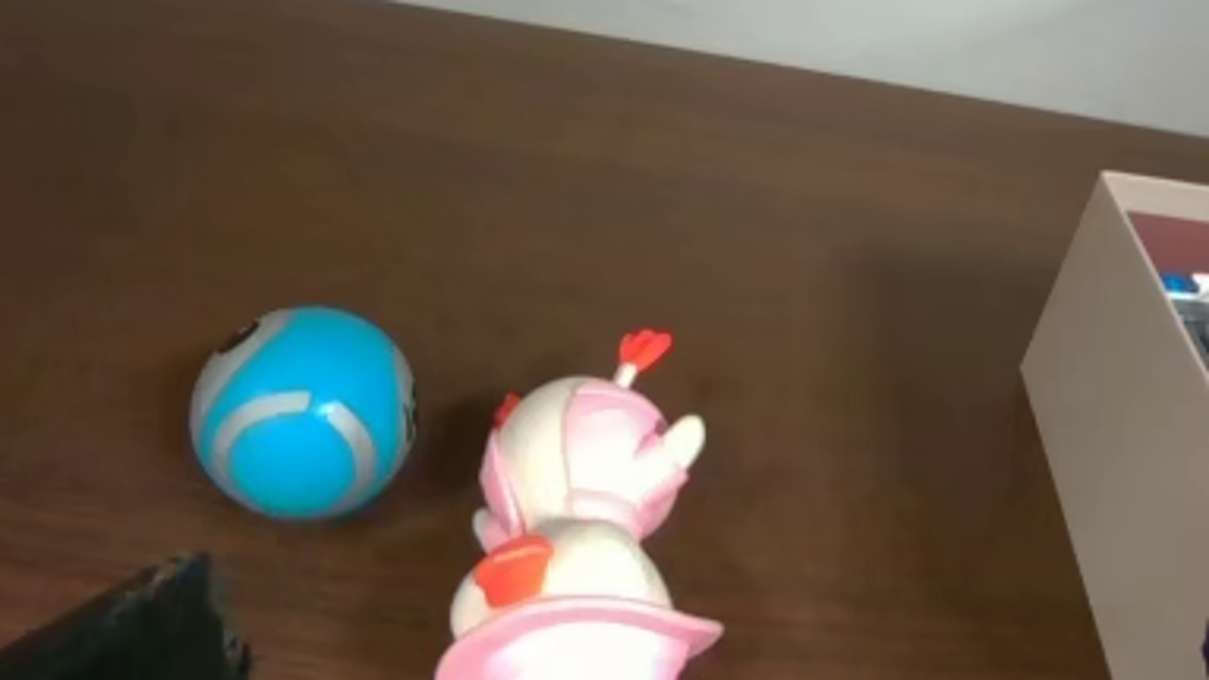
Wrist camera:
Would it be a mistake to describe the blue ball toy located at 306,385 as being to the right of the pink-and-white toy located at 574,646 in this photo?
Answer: yes
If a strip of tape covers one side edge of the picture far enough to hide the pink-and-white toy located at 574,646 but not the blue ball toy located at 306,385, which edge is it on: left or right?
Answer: right
